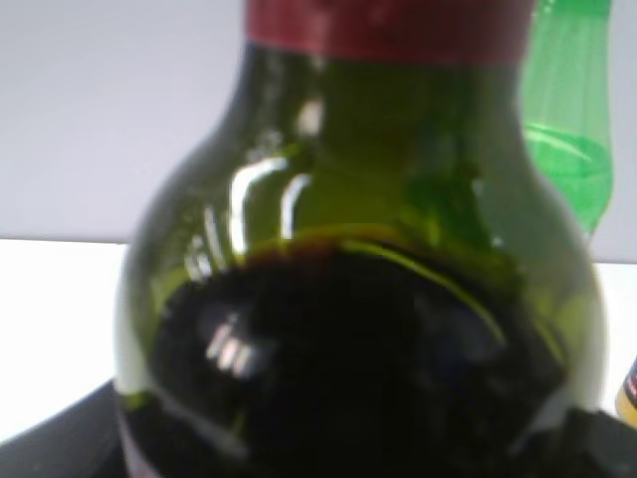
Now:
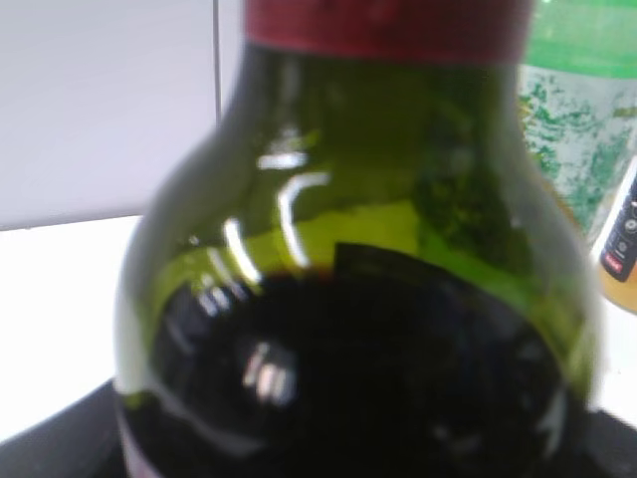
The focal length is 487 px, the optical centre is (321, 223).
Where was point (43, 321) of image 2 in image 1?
[89, 326]
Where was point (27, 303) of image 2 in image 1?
[84, 308]
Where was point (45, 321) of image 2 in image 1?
[91, 326]
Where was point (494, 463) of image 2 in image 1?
on the gripper
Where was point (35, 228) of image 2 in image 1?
[115, 247]
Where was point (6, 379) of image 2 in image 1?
[46, 367]
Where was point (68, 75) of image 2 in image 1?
[161, 130]
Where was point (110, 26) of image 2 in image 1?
[199, 96]
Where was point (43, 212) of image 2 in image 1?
[126, 234]
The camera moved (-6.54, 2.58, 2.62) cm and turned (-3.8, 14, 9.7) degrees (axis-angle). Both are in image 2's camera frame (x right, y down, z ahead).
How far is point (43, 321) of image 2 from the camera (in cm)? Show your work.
Same point in image 1: (89, 326)
Lens distortion: small
Without the rotation = (89, 326) rotated by (3.8, -14, -9.7) degrees = (-51, 360)
Disparity in x = -51 - 43 = -94 px
Pixels from centre = -51 - 321 = -372 px
Depth = (focal length * move right - pixels from centre * move ahead) / disparity = (487 * (-6.54) - (-372) * 2.62) / (-94) = (-3184.98 - (-974.64)) / (-94) = -2210.34 / (-94) = 23.5 cm
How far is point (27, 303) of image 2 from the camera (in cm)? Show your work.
Same point in image 1: (84, 308)
Lens distortion: small
Without the rotation = (84, 308) rotated by (3.8, -14, -9.7) degrees = (-62, 342)
Disparity in x = -62 - 27 = -89 px
Pixels from centre = -62 - 321 = -383 px
Depth = (focal length * move right - pixels from centre * move ahead) / disparity = (487 * (-6.54) - (-383) * 2.62) / (-89) = (-3184.98 - (-1003.46)) / (-89) = -2181.52 / (-89) = 24.5 cm
